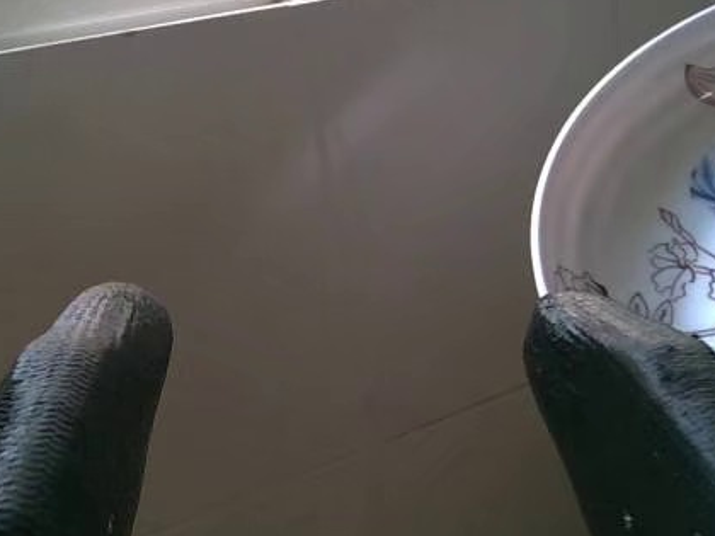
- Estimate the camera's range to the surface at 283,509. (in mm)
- 366 millimeters
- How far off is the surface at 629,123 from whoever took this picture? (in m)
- 0.210 meters
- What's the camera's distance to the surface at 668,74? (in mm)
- 212 millimeters
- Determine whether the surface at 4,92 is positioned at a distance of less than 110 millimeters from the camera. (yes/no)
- no
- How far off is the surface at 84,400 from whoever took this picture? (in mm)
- 69 millimeters
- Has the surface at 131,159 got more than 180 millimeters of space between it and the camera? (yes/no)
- yes
